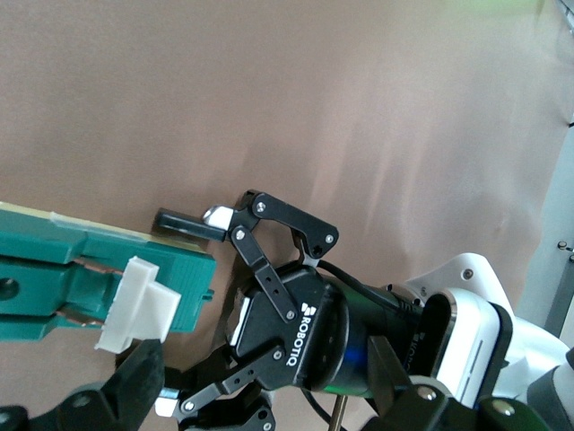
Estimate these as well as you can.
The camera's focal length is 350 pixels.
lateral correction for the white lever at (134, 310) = left
